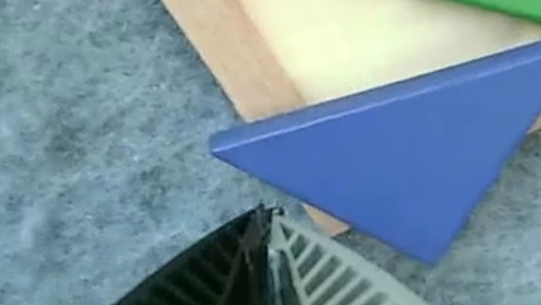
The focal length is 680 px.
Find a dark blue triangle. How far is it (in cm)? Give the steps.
Location: (398, 158)
Endpoints: (394, 83), (443, 252)
Apparent size = sqrt((443 - 394)**2 + (252 - 83)**2) = 176 px
Real size ~ 3.3 cm
Depth = focal length * real size / apparent size = 680 * 3.3 / 176 = 12.8 cm
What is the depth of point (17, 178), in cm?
14.3
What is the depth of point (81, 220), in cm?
14.5
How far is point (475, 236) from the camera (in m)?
0.14
